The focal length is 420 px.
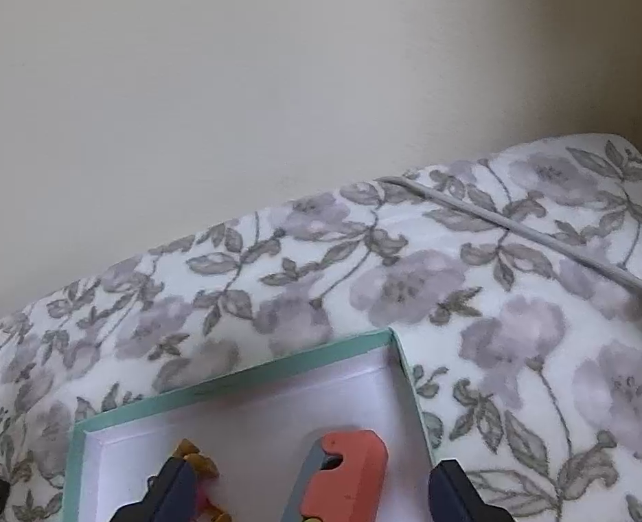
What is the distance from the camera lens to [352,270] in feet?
0.985

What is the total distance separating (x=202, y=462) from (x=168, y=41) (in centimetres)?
31.8

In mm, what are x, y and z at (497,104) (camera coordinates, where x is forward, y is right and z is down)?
(347, 158, -150)

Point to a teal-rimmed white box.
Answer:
(233, 380)

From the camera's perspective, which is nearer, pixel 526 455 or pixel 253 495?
pixel 526 455

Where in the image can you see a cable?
[507,226]

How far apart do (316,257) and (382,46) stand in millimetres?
186

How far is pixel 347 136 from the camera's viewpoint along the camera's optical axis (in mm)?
370

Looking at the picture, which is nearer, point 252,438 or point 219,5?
point 252,438

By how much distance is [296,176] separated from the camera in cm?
39.4

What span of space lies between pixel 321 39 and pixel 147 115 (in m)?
0.163

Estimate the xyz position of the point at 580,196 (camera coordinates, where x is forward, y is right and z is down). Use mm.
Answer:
(285, 201, -60)

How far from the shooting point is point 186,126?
35.5cm

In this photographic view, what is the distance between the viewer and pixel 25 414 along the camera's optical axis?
314mm

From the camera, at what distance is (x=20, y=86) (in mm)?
301

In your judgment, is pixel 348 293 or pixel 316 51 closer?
pixel 348 293

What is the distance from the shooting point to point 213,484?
214 millimetres

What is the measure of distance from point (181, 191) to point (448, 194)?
0.806 ft

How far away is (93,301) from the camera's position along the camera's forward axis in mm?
393
